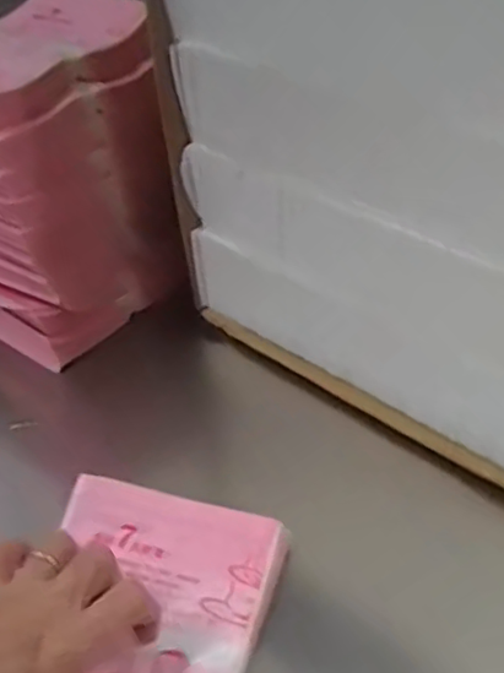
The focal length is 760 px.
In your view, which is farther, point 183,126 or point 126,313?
point 126,313

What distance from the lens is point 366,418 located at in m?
0.53

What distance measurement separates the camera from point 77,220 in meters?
0.53

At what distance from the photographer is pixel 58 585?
366 mm

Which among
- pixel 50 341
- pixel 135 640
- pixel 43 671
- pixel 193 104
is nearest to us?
pixel 43 671

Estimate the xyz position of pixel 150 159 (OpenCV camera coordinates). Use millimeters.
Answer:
(-73, -127, 547)

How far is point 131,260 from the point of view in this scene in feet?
1.94

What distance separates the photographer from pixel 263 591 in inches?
16.26

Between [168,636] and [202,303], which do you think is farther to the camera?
[202,303]

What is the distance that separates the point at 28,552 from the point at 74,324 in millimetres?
218

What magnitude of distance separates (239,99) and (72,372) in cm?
27.2

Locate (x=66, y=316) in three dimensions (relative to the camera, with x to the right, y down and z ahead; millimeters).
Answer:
(-138, -15, 563)

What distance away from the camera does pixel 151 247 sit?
602mm

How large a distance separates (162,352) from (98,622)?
0.28 m

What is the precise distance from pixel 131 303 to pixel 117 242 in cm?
5.7

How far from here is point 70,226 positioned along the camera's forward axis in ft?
1.71

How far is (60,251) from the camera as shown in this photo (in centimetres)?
52.4

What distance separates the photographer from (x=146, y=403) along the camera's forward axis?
2.151ft

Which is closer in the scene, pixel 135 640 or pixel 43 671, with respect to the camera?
pixel 43 671

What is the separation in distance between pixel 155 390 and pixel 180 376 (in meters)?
0.03

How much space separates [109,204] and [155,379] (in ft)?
0.52

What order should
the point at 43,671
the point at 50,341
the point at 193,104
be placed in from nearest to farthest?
1. the point at 43,671
2. the point at 193,104
3. the point at 50,341

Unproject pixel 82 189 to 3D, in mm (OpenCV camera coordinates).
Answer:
(-115, -100, 517)
